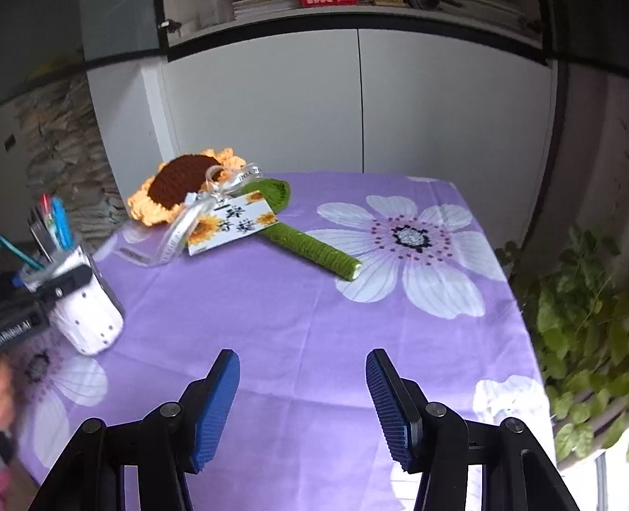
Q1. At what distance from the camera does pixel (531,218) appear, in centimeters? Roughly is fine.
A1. Around 67 cm.

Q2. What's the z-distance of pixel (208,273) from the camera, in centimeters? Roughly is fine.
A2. I'd say 30 cm.

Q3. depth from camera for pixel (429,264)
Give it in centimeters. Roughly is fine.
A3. 29 cm or so.

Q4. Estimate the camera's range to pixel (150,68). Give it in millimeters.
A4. Approximately 543 mm.

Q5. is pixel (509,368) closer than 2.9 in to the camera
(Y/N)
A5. N

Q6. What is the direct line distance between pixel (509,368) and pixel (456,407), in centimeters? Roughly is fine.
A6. They're about 6 cm apart.

